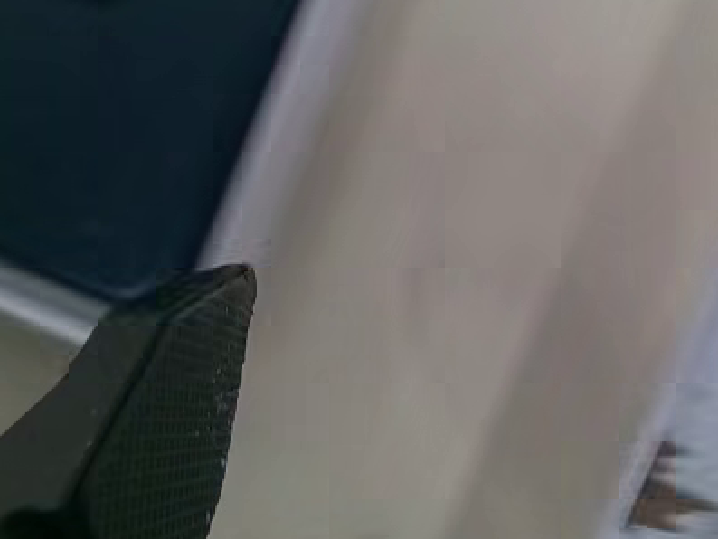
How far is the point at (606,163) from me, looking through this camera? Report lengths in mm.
Depth: 132 millimetres.
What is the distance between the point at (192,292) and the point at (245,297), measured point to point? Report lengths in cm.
Straight line: 1.4 centimetres.
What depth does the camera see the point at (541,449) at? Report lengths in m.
Roughly 0.132 metres from the viewpoint.
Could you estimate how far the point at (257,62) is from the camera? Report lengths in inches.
It's about 4.9 inches away.
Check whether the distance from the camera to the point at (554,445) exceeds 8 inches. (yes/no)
no
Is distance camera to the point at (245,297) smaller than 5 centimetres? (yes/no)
no
